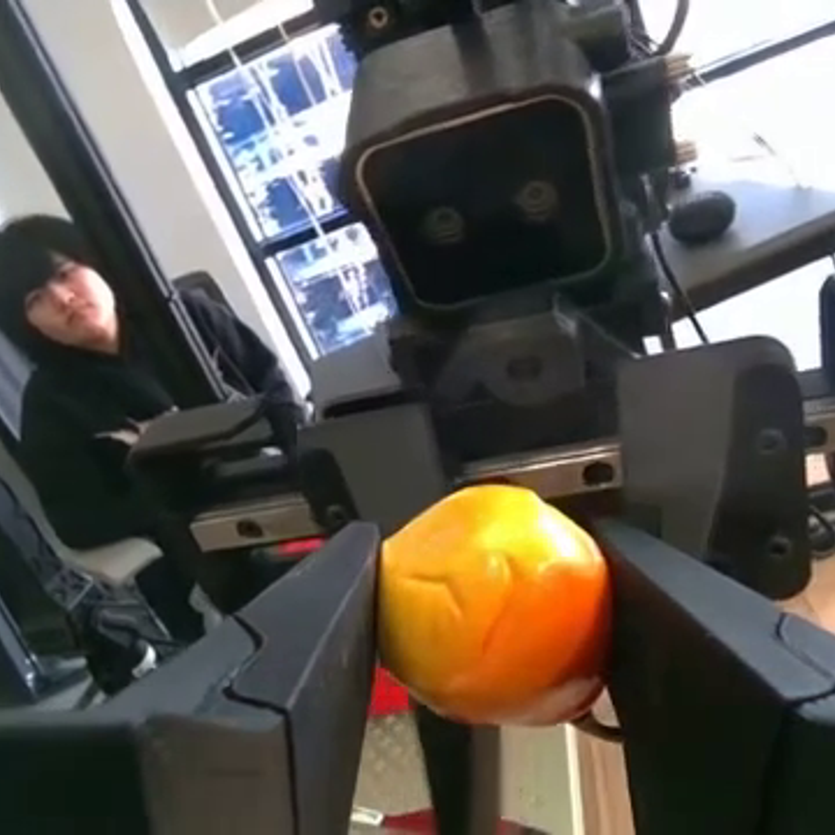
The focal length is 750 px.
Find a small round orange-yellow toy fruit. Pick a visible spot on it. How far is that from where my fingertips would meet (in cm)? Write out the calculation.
Where the fingertips would meet: pixel (495, 545), depth: about 10.9 cm
Small round orange-yellow toy fruit: pixel (492, 578), depth: about 8.9 cm
Ahead = object depth - fingertip depth = 8.9 - 10.9 = -2.0 cm
Right of the fingertips: about -0.2 cm
Down from the fingertips: about 0.1 cm
Distance = sqrt(ahead^2 + right^2 + down^2) = sqrt((-2.0)^2 + (-0.2)^2 + 0.1^2) = 2.0 cm
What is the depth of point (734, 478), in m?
0.136
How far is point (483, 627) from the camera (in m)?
0.087
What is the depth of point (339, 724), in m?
0.076
